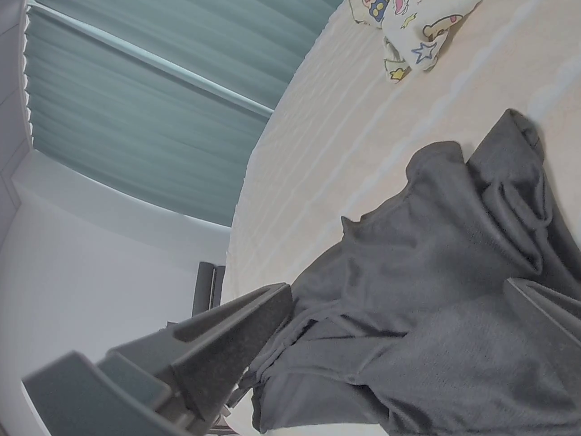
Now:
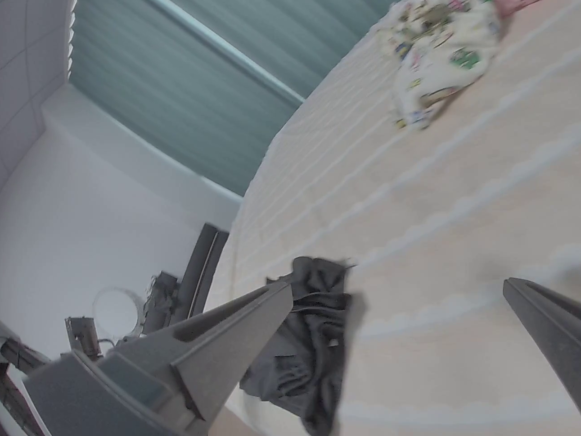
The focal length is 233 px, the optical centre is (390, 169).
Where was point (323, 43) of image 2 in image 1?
[284, 48]
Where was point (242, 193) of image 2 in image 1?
[230, 222]
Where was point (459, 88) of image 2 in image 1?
[460, 17]
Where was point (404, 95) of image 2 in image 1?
[400, 34]
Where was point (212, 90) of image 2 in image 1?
[178, 120]
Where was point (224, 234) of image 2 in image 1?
[221, 268]
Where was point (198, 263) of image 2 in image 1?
[203, 304]
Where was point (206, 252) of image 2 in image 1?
[208, 291]
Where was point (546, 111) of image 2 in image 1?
[574, 7]
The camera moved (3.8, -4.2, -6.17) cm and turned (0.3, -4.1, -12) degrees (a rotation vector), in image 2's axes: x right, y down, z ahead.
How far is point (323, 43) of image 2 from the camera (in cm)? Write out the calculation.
Same point in image 1: (284, 48)
Lens distortion: too large to triangulate
Depth by eye ≈ 145.4 cm
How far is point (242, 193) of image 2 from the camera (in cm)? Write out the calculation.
Same point in image 1: (230, 222)
Lens distortion: too large to triangulate
Depth by eye ≈ 241.0 cm
